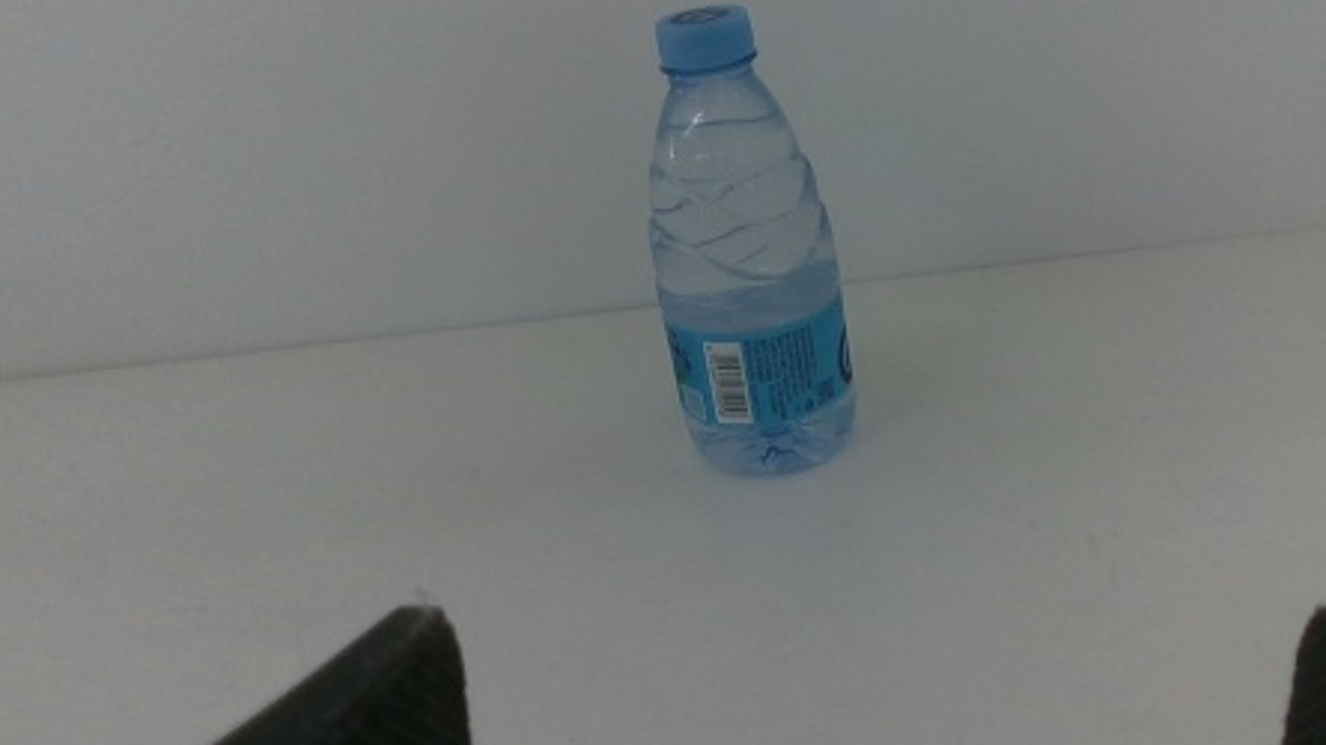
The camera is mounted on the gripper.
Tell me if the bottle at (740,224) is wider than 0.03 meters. Yes.
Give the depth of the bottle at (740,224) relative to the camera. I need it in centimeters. Roughly 45 centimeters.
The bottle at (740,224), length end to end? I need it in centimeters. 16 centimeters end to end.
